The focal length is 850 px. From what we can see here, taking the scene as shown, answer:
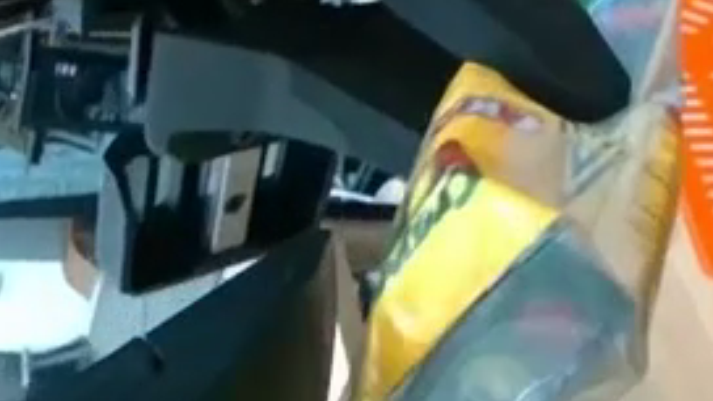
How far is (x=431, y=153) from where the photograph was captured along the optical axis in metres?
0.095

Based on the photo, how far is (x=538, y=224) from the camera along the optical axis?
0.237 feet

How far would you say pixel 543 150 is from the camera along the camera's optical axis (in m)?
0.098

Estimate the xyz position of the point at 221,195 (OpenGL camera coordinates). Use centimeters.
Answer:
(-3.0, 0.2, -19.6)

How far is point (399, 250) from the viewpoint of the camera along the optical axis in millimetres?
85

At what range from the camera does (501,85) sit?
4.39 inches

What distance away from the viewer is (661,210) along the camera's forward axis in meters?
0.095

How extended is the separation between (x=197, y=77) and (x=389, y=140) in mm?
40

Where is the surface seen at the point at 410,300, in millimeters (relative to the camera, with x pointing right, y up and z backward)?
(5, -9, -80)

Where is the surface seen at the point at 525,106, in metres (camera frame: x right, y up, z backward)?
(0.022, 0.012, -0.107)

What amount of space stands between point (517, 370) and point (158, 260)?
13.5 cm

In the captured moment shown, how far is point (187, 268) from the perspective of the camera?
0.671 ft

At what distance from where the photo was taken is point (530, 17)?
116 mm

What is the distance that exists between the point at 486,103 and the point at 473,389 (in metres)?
0.041

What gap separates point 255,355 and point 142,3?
9.9cm

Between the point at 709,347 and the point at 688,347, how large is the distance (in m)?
0.013

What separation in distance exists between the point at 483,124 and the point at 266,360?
39 mm

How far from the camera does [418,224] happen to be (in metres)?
0.084
